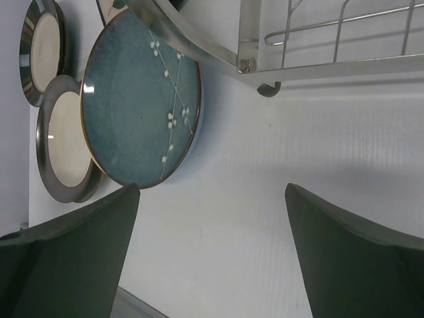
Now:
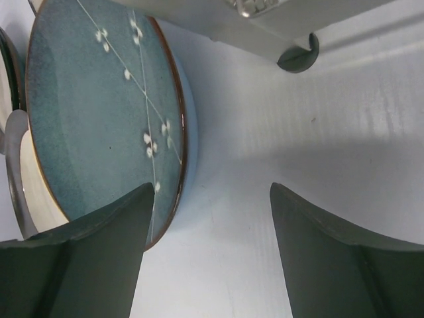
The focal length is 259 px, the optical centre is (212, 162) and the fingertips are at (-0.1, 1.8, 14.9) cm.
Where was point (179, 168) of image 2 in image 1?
[190, 136]
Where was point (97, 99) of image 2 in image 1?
[140, 83]
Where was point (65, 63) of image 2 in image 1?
[122, 54]
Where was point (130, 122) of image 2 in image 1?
[161, 104]
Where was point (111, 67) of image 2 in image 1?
[156, 66]
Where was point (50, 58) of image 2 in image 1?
[111, 48]
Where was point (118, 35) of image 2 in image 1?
[166, 48]
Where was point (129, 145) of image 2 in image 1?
[156, 118]
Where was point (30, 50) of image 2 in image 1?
[99, 39]
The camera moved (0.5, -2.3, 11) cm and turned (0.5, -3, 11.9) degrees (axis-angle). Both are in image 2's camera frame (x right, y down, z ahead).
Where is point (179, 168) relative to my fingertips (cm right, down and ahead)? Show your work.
Match in image 1: (190, 136)
Lens distortion: small
With the camera's turn undone = (190, 136) rotated by (-0.5, 3, -11.9) degrees = (199, 142)
Parallax in y = 142 − 168 = -26 px
Pixels from centre = 142 − 162 = -20 px
Depth = (focal length × move down − pixels from centre × move ahead) / parallax = (259 × (-2.3) − (-20) × 11) / (-26) = (-595.7 − (-220)) / (-26) = -375.7 / (-26) = 14.4 cm
Right of the camera = (x − centre x) × depth / focal length = (179 − 212) × 14.4 / 259 = -1.8 cm
Down from the camera = (y − centre y) × depth / focal length = (168 − 162) × 14.4 / 259 = 0.3 cm
Offset = (right, down, depth) − fingertips = (-1.8, 0.3, 14.4) − (-0.1, 1.8, 14.9) = (-1.7, -1.5, -0.5) cm
Between the fingers? maybe
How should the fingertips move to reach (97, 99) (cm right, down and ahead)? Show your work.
Match in image 1: (140, 83)
Lens distortion: small
With the camera's turn undone = (140, 83) rotated by (-0.5, 3, -11.9) degrees = (140, 101)
Parallax in x = 140 − 97 = 43 px
Pixels from centre = 140 − 212 = -72 px
Depth = (focal length × move right − pixels from centre × move ahead) / parallax = (259 × 0.5 − (-72) × 11) / 43 = (129.5 − (-792)) / 43 = 921.5 / 43 = 21.4 cm
Right of the camera = (x − centre x) × depth / focal length = (97 − 212) × 21.4 / 259 = -9.5 cm
Down from the camera = (y − centre y) × depth / focal length = (99 − 162) × 21.4 / 259 = -5.2 cm
Offset = (right, down, depth) − fingertips = (-9.5, -5.2, 21.4) − (-0.1, 1.8, 14.9) = (-9.4, -7.0, 6.5) cm
Between the fingers? no
